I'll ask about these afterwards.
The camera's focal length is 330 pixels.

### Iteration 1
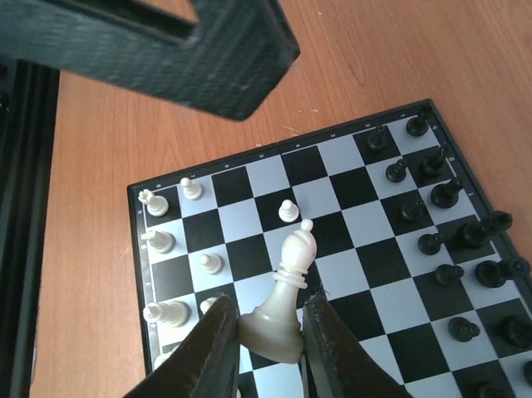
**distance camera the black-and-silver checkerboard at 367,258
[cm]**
24.4

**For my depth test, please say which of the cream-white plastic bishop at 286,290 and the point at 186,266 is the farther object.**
point at 186,266

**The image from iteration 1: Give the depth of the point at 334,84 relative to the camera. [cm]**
32.4


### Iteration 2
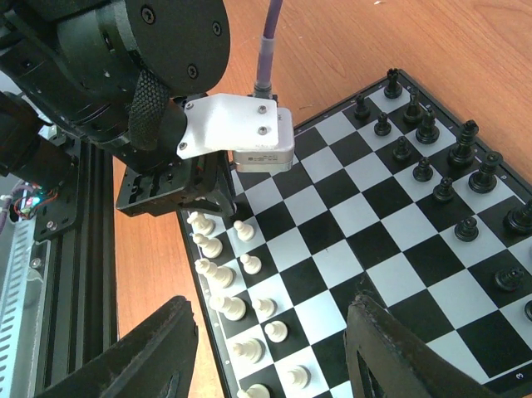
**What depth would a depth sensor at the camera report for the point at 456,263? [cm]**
23.8

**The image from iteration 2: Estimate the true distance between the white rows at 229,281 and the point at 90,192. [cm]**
26.9

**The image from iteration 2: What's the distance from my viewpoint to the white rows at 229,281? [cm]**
28.7

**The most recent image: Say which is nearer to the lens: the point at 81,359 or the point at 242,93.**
point at 81,359

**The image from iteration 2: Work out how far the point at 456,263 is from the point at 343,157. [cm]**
13.4

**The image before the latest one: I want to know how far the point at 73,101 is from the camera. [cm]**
35.9

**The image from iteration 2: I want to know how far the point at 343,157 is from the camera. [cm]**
31.4

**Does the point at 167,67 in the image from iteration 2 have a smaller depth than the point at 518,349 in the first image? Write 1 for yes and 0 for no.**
1

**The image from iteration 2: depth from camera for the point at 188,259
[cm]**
33.7

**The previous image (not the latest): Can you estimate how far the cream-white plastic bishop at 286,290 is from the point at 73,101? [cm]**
37.5

